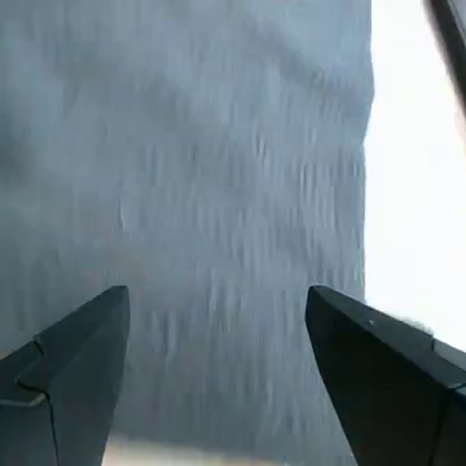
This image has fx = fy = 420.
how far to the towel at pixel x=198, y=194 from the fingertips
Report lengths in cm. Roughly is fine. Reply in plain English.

10 centimeters away.

